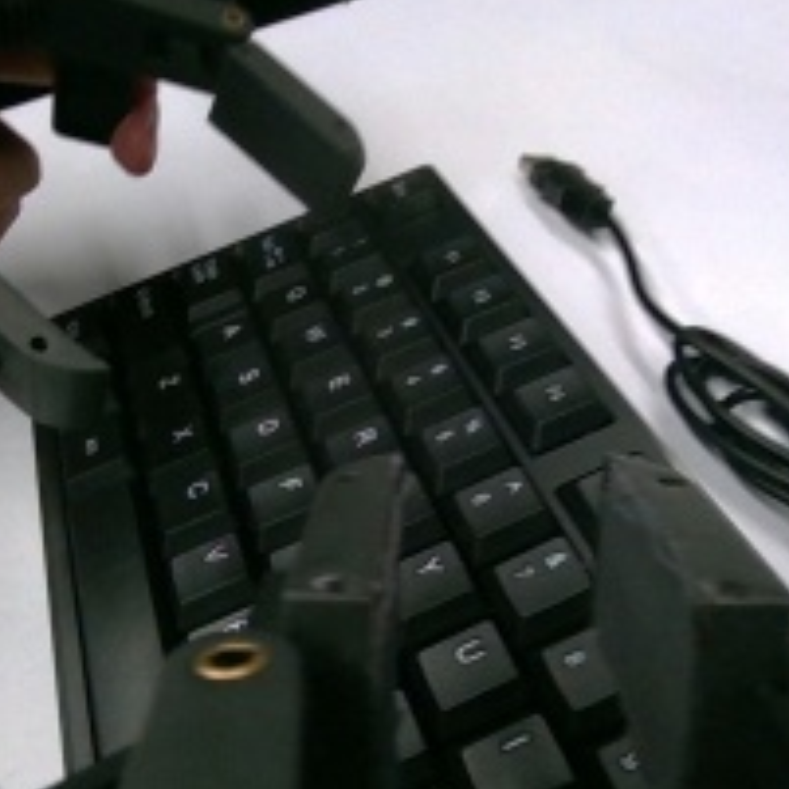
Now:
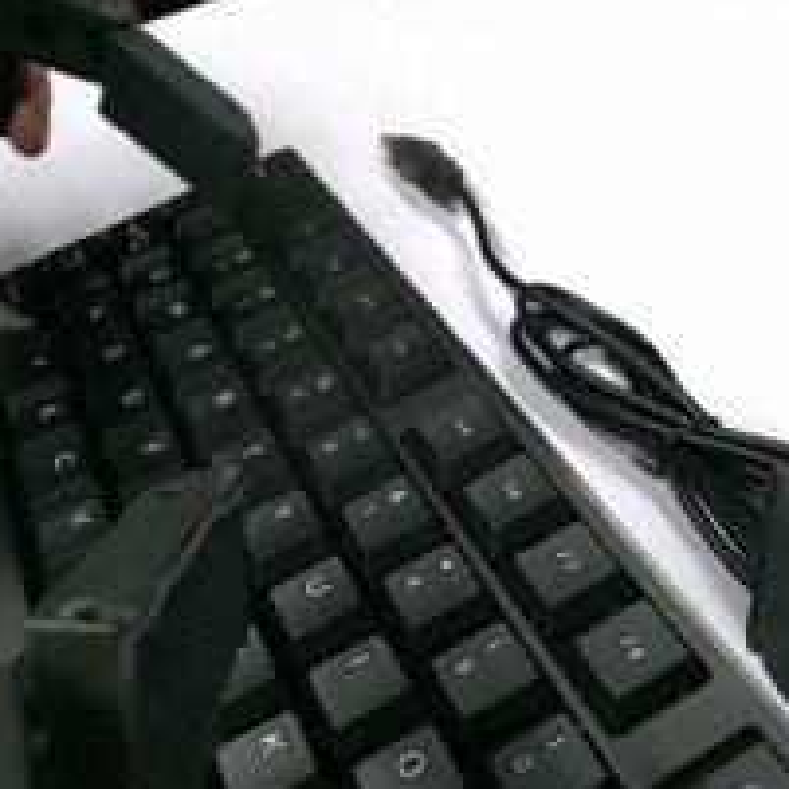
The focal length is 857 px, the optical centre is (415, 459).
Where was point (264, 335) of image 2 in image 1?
[408, 369]
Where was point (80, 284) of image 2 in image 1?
[212, 300]
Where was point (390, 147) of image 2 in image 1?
[530, 167]
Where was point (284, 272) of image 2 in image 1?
[426, 300]
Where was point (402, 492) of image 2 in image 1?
[560, 556]
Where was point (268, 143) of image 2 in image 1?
[398, 158]
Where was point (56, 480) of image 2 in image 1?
[190, 510]
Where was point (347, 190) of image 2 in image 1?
[487, 213]
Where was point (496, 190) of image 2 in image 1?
[643, 220]
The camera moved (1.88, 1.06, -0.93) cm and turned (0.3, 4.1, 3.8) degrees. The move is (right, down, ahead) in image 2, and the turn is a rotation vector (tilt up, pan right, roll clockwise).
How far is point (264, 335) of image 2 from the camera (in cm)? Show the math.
In image 1: (408, 369)
Lens distortion: small
Corrected for the turn = (408, 369) rotated by (-0.3, -4.1, -3.8) degrees = (341, 376)
Disparity in x = 341 - 264 = 77 px
Pixels from centre = 341 - 415 = -74 px
Depth = (focal length * move right - pixels from centre * move ahead) / disparity = (857 * 1.88 - (-74) * (-0.93)) / 77 = (1611.16 - 68.82) / 77 = 1542.34 / 77 = 20.0 cm
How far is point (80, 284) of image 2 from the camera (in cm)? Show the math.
In image 1: (212, 300)
Lens distortion: small
Corrected for the turn = (212, 300) rotated by (-0.3, -4.1, -3.8) degrees = (136, 318)
Disparity in x = 136 - 80 = 56 px
Pixels from centre = 136 - 415 = -279 px
Depth = (focal length * move right - pixels from centre * move ahead) / disparity = (857 * 1.88 - (-279) * (-0.93)) / 56 = (1611.16 - 259.47) / 56 = 1351.69 / 56 = 24.1 cm
